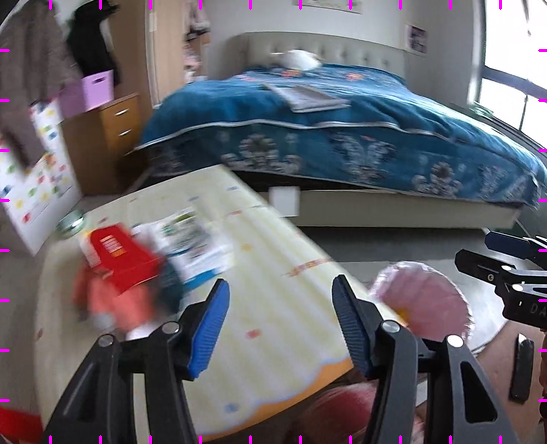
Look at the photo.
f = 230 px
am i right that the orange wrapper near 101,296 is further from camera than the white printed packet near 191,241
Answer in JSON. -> {"result": false}
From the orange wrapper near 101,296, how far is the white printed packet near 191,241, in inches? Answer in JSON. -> {"result_in": 5.0}
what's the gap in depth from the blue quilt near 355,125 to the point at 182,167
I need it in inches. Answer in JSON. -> {"result_in": 4.0}
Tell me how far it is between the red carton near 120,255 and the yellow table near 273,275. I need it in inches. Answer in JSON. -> {"result_in": 7.4}
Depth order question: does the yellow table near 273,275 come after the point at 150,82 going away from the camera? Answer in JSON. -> {"result": false}
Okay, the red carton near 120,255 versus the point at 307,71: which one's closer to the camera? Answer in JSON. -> {"result": "red carton near 120,255"}
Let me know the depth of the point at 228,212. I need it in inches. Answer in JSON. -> {"result_in": 14.7}
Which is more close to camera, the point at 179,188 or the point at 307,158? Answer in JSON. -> {"result": "point at 179,188"}
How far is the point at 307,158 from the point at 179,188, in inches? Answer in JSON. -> {"result_in": 13.5}
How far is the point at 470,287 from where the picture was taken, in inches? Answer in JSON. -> {"result_in": 26.8}
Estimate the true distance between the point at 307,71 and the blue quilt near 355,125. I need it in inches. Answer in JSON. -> {"result_in": 63.3}
